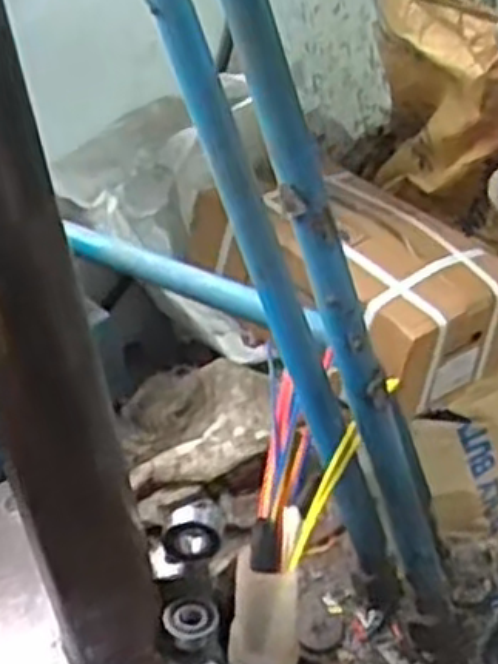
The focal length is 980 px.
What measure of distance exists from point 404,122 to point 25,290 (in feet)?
3.135

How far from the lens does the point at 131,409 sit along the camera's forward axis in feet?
3.568

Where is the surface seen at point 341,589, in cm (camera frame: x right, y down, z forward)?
(7.3, 19.8, 78.0)

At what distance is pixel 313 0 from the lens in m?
1.391

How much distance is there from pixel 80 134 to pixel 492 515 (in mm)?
683

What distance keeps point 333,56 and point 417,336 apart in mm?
582

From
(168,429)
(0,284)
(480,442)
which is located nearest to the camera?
(0,284)

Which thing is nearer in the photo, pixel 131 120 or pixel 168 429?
pixel 168 429

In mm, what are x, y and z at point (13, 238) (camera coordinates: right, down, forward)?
(-111, -45, 472)

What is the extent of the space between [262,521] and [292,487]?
3.2 cm

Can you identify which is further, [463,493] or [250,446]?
[463,493]

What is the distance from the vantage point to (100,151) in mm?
1216

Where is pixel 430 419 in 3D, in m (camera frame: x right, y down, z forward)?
(0.217, 0.104, 1.168)

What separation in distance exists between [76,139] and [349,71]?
50.1 centimetres

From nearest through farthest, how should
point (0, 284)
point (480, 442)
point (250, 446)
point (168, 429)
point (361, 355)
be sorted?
1. point (0, 284)
2. point (361, 355)
3. point (250, 446)
4. point (168, 429)
5. point (480, 442)

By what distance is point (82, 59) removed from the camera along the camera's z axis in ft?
3.735

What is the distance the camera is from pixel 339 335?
600mm

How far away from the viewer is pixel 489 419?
3.880 feet

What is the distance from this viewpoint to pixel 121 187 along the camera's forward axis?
125.5cm

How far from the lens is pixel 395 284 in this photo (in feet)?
3.667

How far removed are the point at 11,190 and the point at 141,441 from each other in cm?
61.3

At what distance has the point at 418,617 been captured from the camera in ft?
2.354

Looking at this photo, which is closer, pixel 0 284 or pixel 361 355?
pixel 0 284
